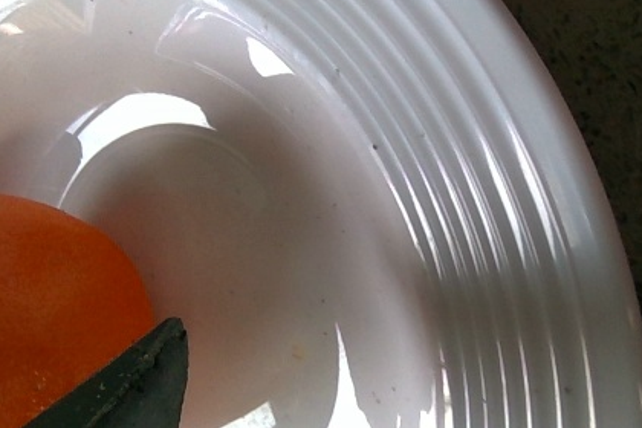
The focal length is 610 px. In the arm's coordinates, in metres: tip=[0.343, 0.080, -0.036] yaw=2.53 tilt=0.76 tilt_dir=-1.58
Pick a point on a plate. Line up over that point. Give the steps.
Plate: at (197, 38)
Spot straight below the gripper: (439, 338)
Offset right in the picture ≈ -0.050 m
Offset up in the picture ≈ 0.057 m
Picture right, in the arm's axes = (cos(yaw), sin(yaw)) = (cos(2.53), sin(2.53)) = (-0.819, 0.574)
Picture up, in the arm's axes = (-sin(yaw), cos(yaw)) = (-0.574, -0.819)
Move = offset right × picture right + offset up × picture up = -0.050 × (-0.819, 0.574) + 0.057 × (-0.574, -0.819) = (0.008, -0.075) m
Goal = tip + move = (0.343, 0.080) + (0.008, -0.075) = (0.351, 0.005) m
Distance to move = √(0.008² + (-0.075)²) = 0.075 m
Lined up before moving (within 0.02 m)? 0.075 ≥ 0.02, so no
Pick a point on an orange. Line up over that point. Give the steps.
Orange: at (20, 298)
Spot straight below the gripper: (439, 338)
Offset right in the picture ≈ -0.069 m
Offset up in the picture ≈ 0.005 m
Picture right, in the arm's axes = (cos(yaw), sin(yaw)) = (cos(2.53), sin(2.53)) = (-0.819, 0.574)
Picture up, in the arm's axes = (-sin(yaw), cos(yaw)) = (-0.574, -0.819)
Move = offset right × picture right + offset up × picture up = -0.069 × (-0.819, 0.574) + 0.005 × (-0.574, -0.819) = (0.054, -0.044) m
Goal = tip + move = (0.343, 0.080) + (0.054, -0.044) = (0.397, 0.036) m
Distance to move = √(0.054² + (-0.044)²) = 0.070 m
Lined up before moving (within 0.02 m)? 0.070 ≥ 0.02, so no
